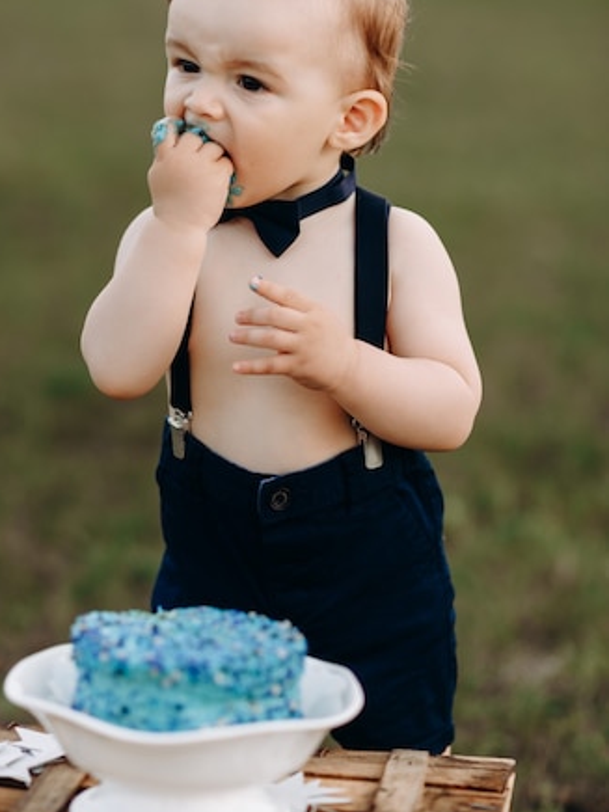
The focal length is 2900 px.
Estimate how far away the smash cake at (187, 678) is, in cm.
147.2
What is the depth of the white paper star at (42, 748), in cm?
165.8
